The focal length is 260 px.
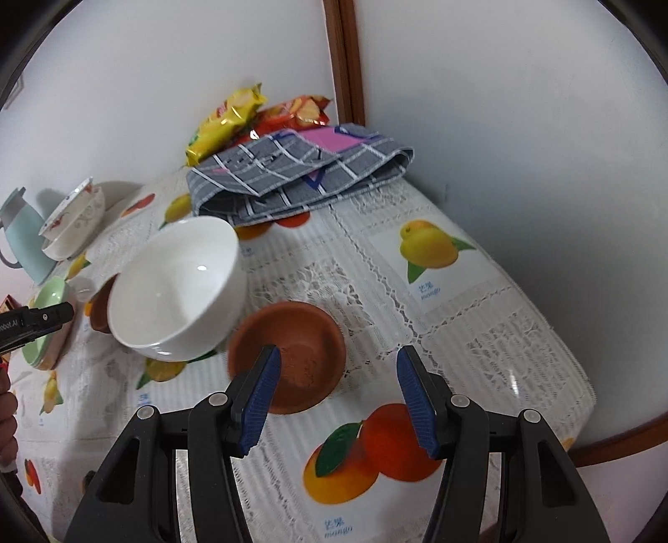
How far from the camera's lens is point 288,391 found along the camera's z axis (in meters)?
0.139

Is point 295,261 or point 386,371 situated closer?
point 386,371

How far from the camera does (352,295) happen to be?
19.3 cm

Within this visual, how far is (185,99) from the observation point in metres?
0.367

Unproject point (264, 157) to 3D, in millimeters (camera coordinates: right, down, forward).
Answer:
(-99, -169, 301)

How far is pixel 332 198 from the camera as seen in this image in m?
0.264

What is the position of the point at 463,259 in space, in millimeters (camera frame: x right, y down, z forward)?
(105, -21, 199)

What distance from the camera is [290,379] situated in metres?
0.147

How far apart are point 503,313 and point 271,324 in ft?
0.552

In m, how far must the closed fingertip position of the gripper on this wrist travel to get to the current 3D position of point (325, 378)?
0.021

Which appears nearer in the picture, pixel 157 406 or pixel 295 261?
pixel 157 406

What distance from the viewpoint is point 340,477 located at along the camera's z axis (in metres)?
0.118

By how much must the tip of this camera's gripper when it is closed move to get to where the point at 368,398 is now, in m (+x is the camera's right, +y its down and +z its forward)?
(0.017, 0.033, 0.018)

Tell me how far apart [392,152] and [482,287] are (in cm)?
17.0

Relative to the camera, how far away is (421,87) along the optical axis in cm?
31.6

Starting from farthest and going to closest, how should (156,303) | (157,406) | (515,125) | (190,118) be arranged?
(190,118) > (515,125) > (156,303) > (157,406)

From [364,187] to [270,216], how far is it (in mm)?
106

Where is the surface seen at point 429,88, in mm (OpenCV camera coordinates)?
(143, -313, 303)

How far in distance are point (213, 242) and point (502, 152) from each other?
0.346 metres

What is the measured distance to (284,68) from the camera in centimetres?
41.2

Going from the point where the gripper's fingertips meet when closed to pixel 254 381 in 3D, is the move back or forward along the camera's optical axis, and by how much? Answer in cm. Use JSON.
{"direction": "back", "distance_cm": 4.6}

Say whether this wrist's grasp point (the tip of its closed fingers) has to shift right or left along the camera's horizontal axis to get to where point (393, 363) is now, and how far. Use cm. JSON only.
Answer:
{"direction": "right", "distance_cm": 3.4}

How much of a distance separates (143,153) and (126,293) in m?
0.466

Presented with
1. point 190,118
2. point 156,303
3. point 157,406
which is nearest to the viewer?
point 157,406

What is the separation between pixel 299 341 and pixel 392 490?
0.361ft

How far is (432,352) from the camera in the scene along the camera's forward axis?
0.518ft

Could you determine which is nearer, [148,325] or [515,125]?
[148,325]
